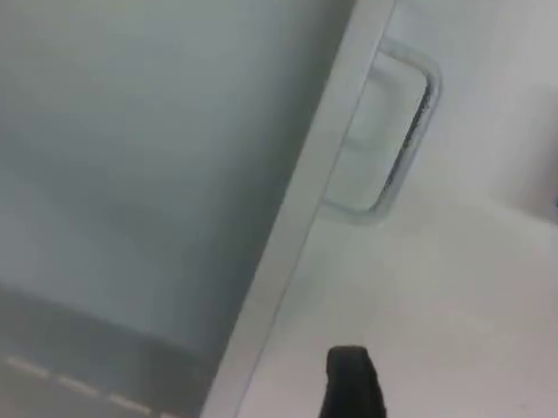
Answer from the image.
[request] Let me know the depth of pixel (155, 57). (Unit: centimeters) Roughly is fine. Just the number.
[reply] 32
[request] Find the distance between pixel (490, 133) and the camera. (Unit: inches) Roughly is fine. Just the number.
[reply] 12
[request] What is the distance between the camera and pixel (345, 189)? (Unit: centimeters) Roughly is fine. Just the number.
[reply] 31
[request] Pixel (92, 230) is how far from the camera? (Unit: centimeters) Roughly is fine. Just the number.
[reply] 33
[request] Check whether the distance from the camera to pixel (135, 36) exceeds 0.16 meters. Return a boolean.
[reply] true
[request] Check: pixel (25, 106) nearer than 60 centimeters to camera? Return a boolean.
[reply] true
